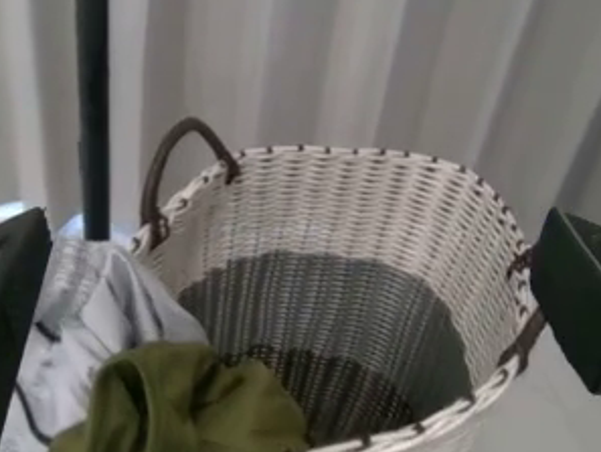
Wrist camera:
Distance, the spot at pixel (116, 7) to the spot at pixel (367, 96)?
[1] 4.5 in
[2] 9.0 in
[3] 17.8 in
3

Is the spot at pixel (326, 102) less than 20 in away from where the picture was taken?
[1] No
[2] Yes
1

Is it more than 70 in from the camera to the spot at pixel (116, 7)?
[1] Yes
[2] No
2

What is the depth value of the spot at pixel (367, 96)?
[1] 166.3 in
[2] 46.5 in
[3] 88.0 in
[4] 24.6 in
2

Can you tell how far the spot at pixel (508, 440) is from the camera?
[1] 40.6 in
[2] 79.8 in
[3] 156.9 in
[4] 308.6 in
1

